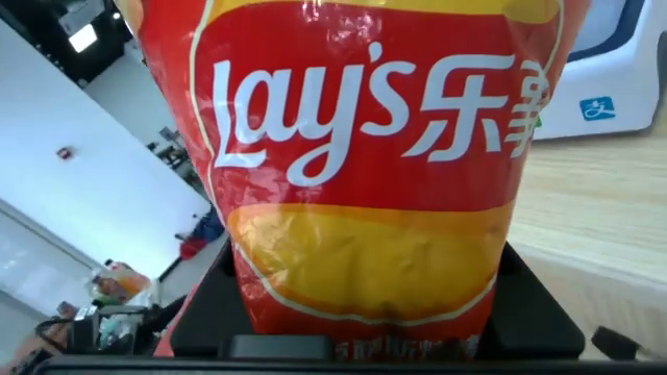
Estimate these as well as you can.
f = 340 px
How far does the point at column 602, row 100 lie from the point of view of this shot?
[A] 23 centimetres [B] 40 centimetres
A

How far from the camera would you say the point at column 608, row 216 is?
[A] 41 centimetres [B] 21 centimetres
B

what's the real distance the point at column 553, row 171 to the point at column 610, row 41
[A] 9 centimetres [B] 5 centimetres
A

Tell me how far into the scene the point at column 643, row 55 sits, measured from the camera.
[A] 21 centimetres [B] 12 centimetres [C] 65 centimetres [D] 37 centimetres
A

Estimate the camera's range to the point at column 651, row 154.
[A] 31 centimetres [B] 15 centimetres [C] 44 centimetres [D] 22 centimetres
D

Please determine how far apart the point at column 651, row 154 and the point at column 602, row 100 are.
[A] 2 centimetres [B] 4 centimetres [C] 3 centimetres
B

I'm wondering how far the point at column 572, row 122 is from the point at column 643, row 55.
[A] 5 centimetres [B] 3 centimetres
A

